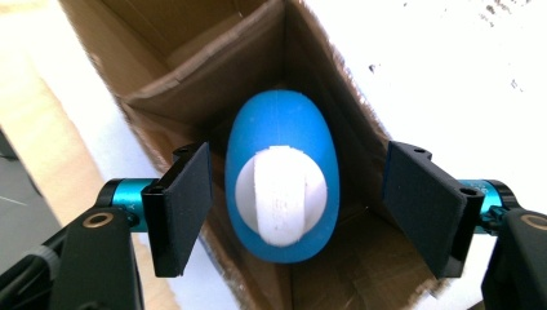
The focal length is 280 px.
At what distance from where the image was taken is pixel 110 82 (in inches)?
5.12

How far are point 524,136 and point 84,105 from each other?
466 mm

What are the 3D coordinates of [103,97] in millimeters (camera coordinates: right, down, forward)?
(-187, -63, 306)

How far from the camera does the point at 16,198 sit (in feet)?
3.613

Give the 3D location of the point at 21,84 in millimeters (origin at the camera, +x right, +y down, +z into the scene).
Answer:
(-285, -80, 314)

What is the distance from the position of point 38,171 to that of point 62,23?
0.549 feet

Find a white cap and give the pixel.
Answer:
(280, 194)

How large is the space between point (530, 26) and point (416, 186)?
1.078ft

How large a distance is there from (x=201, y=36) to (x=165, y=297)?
0.284 metres

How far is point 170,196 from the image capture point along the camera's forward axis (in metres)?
0.072

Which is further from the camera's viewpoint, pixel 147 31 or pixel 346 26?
pixel 346 26

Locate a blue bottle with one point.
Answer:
(281, 175)

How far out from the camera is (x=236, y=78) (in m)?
0.184

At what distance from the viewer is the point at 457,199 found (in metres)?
0.068

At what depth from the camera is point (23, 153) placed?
31.2 centimetres

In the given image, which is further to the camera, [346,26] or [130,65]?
[346,26]

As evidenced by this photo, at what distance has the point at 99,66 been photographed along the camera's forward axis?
0.424 ft

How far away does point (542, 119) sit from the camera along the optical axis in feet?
0.925

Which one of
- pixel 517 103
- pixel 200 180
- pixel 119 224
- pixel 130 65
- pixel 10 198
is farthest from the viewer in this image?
pixel 10 198
